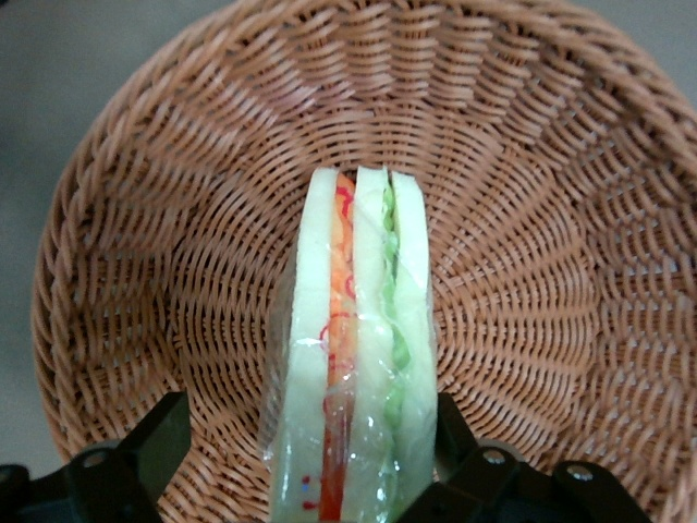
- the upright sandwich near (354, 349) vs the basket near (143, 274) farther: the basket
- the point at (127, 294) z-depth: 8in
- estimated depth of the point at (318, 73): 7in
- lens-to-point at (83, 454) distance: 4in
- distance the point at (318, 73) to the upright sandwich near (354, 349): 5in
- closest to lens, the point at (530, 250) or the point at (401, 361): the point at (401, 361)
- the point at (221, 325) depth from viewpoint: 8in
